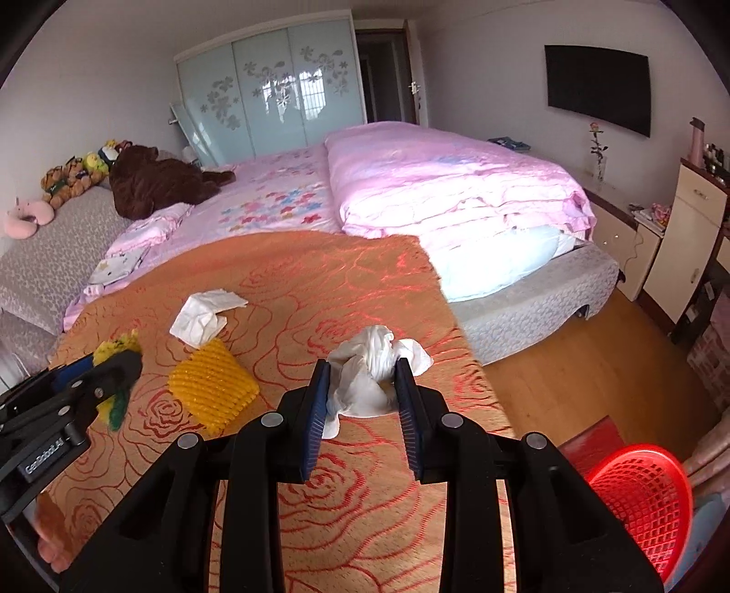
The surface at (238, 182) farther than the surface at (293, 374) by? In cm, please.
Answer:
Approximately 122.7cm.
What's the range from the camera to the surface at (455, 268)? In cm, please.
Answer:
Approximately 70.3cm.
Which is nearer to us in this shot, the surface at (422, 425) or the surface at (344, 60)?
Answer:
The surface at (422, 425).
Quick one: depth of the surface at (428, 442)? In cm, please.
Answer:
Approximately 7.2cm.
